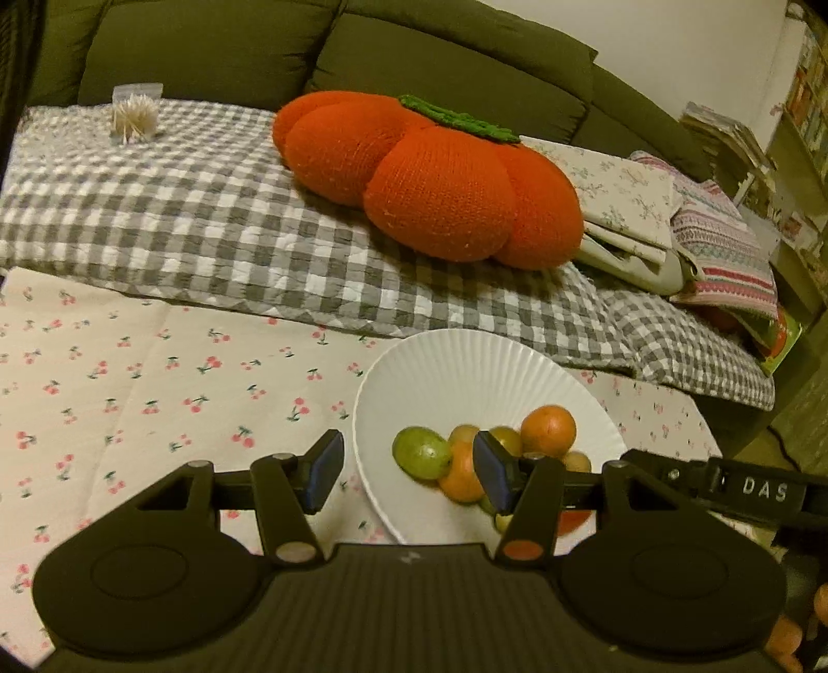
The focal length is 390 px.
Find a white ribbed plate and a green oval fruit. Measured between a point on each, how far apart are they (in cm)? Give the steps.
White ribbed plate: at (441, 379), depth ≈ 28.0 cm
Green oval fruit: at (420, 452), depth ≈ 20.8 cm
Gap across the image ≈ 3.8 cm
Depth gap = 28.0 − 20.8 = 7.2 cm
Straight-line distance = √(gap across the image² + depth gap²) = √(3.8² + 7.2²) = 8.1 cm
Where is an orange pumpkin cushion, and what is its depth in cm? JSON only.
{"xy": [455, 194], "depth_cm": 28.7}
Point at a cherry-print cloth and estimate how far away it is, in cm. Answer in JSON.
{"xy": [116, 389], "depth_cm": 20.4}
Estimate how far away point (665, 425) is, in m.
0.37
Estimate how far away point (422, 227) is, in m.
0.29
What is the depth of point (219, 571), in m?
0.05
